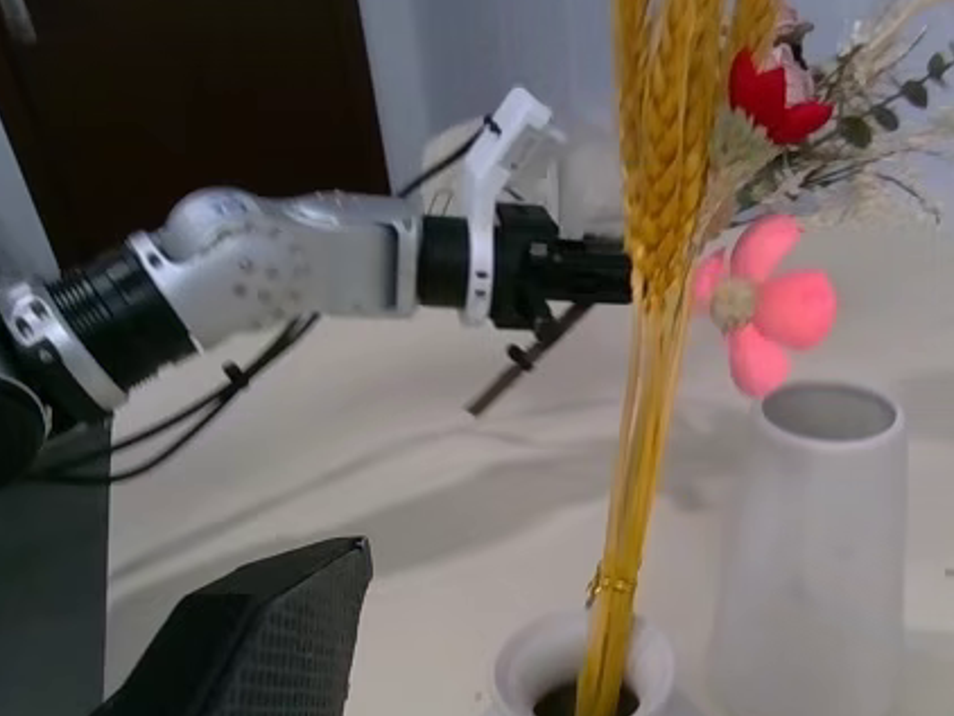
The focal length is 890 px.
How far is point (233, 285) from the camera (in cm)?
39.1
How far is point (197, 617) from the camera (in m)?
0.074
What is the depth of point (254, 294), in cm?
39.7
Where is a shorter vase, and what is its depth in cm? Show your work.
Location: (808, 649)
Edge pixels: (723, 563), (902, 567)
Apparent size = √((902 - 723)² + (567 - 563)²) = 179 px
Real size ≈ 6.4 cm
Distance = focal length × real size / apparent size = 890 × 6.4 / 179 = 31.8 cm
